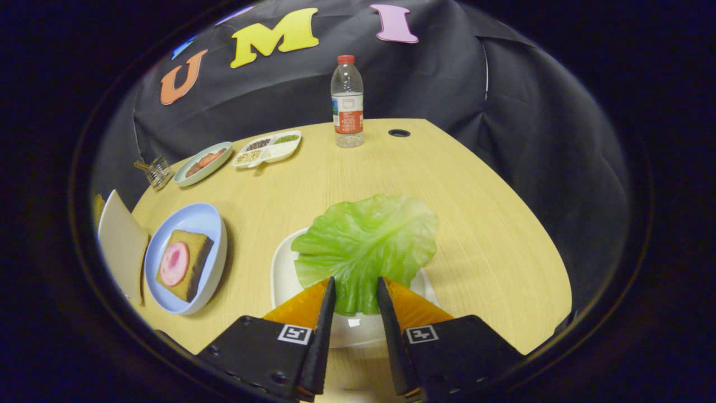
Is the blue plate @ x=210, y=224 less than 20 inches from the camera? Yes.
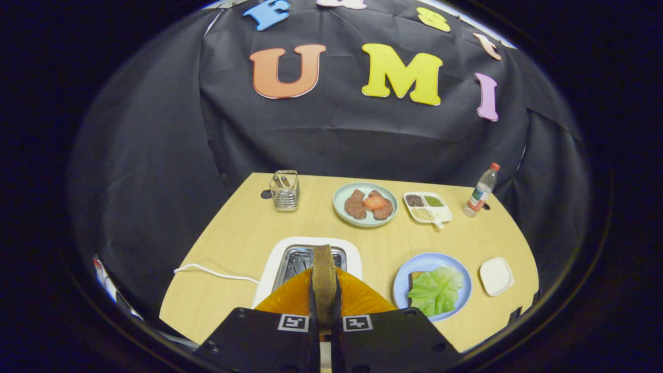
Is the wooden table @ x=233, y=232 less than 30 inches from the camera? Yes.
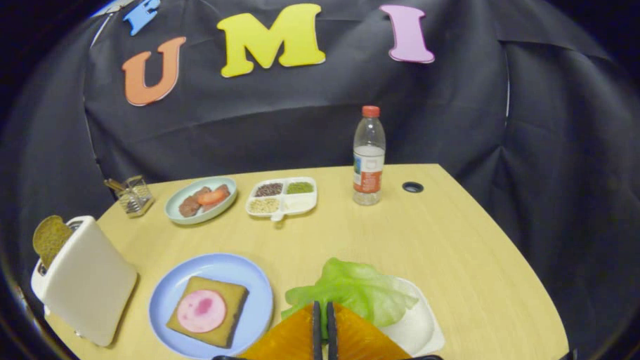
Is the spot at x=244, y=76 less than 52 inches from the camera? Yes.
